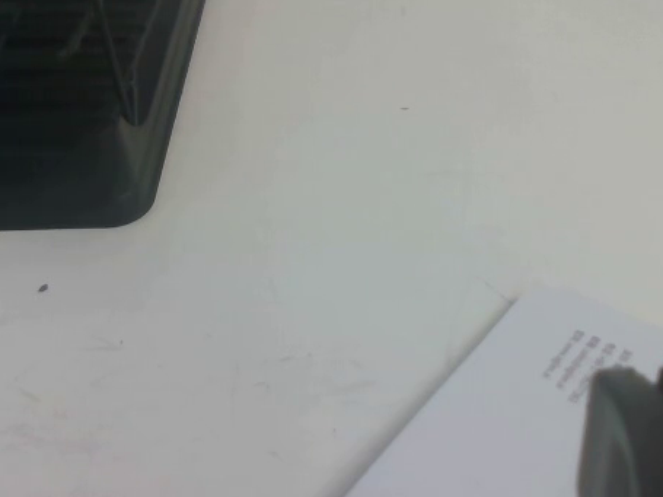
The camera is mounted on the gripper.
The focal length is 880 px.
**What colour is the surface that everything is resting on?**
The surface is white or off-white.

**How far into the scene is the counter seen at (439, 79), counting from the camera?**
44.3 cm

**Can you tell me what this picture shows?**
It shows a pale, slightly scuffed surface with part of a black ridged object in one corner and a white sheet with small printed text in the opposite corner.

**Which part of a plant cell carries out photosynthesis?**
The chloroplast

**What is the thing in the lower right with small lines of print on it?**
It looks like a white sheet of paper or card with a few lines of printed text.

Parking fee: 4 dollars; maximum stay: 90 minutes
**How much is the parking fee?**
4 dollars

